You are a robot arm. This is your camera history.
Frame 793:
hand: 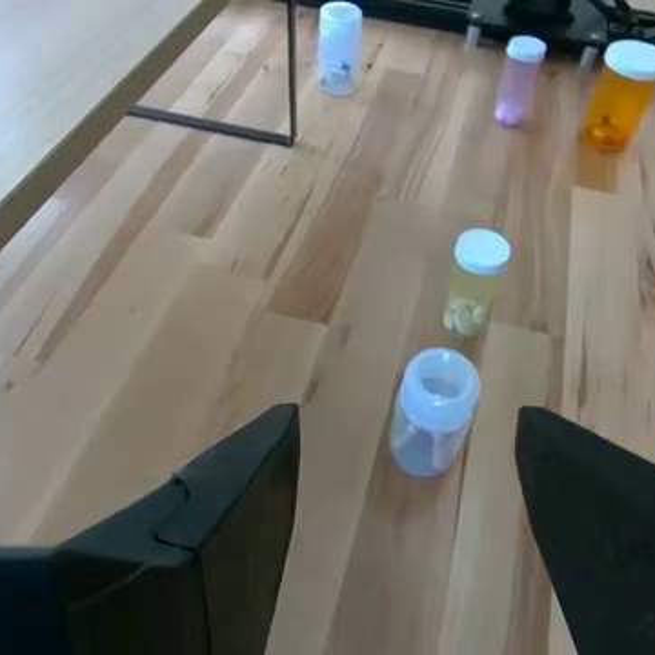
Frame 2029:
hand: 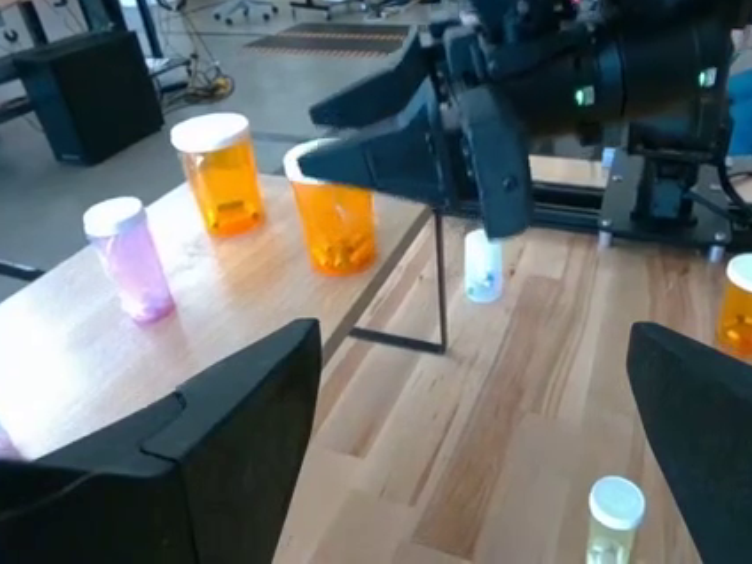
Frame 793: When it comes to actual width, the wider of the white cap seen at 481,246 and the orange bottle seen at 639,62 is the orange bottle.
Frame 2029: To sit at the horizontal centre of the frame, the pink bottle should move right.
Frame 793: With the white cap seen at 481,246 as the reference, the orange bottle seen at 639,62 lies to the right in the picture.
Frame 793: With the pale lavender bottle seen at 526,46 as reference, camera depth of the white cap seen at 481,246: closer.
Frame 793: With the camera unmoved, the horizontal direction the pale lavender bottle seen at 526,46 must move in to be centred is left.
